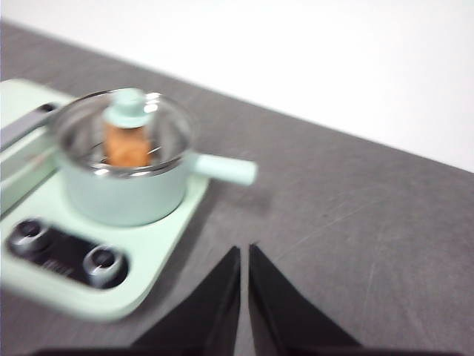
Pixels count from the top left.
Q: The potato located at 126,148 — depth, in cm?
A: 38.6 cm or so.
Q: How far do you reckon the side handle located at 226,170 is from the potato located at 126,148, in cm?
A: About 12.1 cm, straight-line.
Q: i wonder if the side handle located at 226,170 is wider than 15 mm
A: Yes.
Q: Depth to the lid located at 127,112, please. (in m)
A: 0.365 m, roughly.
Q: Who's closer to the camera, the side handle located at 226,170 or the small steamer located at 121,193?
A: Should be the small steamer.
